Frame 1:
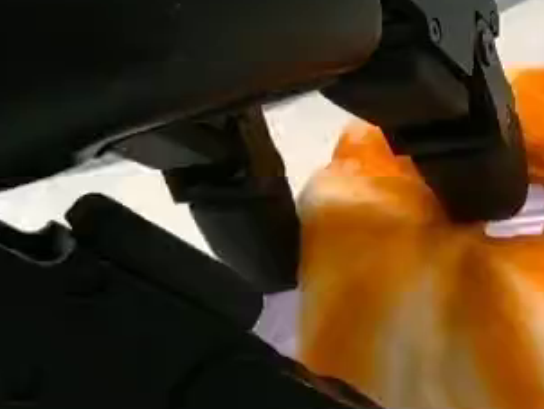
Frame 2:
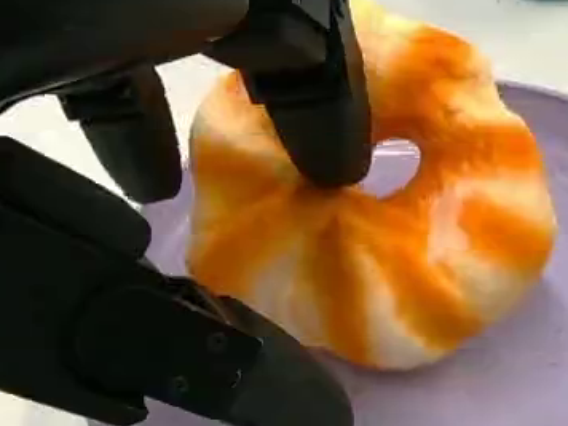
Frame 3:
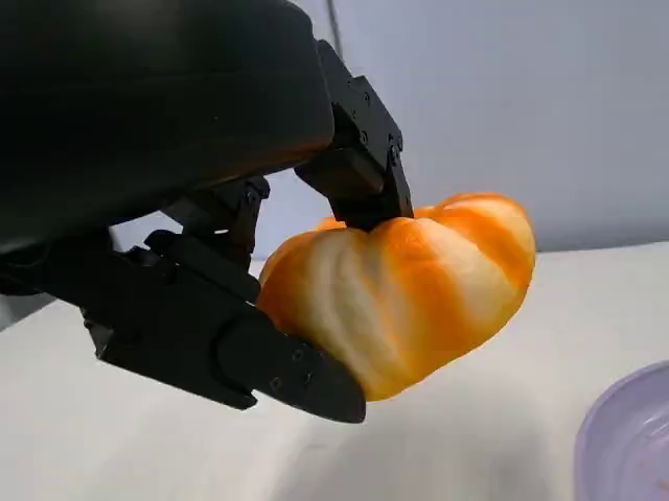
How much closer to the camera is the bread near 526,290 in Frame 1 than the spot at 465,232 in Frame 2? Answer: 2.2 centimetres
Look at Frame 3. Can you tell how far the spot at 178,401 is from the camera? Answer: 32.0 centimetres
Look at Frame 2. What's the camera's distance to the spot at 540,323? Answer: 20.1 centimetres
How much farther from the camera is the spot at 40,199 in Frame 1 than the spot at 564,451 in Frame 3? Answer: 27.5 centimetres
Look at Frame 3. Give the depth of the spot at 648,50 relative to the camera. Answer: 35.2 centimetres
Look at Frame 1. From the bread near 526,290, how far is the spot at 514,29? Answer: 34.4 centimetres
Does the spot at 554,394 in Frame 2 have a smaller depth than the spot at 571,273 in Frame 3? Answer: Yes
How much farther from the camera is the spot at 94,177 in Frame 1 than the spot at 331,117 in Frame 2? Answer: 34.2 centimetres
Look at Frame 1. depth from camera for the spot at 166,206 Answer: 41.1 centimetres
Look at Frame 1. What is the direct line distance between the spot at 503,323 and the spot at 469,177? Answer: 3.2 centimetres
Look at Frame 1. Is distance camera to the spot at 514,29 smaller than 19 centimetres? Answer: No
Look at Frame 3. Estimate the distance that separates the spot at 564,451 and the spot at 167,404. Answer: 27.3 centimetres
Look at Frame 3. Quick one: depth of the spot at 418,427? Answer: 24.8 centimetres
